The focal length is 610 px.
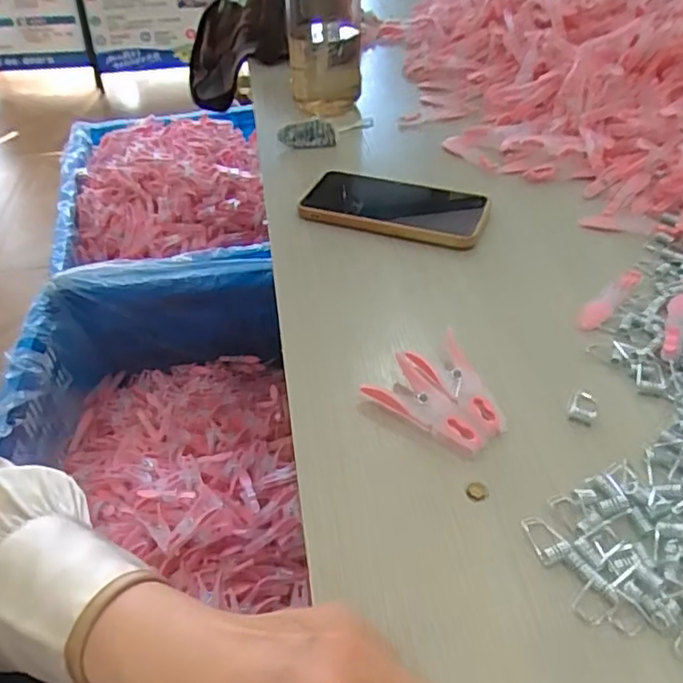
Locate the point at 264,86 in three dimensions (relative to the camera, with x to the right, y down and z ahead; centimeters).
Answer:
(-10.1, -33.6, 79.9)

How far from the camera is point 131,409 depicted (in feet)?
3.371

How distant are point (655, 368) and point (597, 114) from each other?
338 mm

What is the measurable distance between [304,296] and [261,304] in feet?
1.553

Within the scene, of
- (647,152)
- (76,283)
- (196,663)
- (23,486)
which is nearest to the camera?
(196,663)

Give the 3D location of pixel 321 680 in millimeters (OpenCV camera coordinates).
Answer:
(-7, 113, 201)

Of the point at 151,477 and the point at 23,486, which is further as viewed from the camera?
the point at 151,477

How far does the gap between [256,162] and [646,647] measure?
1.216 m

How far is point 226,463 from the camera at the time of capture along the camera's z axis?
2.853ft

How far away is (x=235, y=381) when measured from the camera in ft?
3.538

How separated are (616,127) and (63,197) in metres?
1.029

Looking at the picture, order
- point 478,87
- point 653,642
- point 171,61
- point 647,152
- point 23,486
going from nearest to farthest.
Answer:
point 653,642 → point 23,486 → point 647,152 → point 478,87 → point 171,61

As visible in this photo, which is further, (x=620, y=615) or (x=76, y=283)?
(x=76, y=283)

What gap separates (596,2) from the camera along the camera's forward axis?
720mm

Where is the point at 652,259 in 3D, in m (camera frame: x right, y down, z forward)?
(0.240, -0.063, 0.467)

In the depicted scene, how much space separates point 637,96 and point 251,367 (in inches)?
29.53

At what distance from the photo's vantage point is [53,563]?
277 millimetres

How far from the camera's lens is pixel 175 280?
1018 millimetres

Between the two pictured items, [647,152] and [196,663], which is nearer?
[196,663]

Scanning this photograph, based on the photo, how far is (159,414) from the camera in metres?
0.992

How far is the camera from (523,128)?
617mm

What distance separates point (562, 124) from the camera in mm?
611

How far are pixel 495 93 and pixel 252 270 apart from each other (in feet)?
1.658
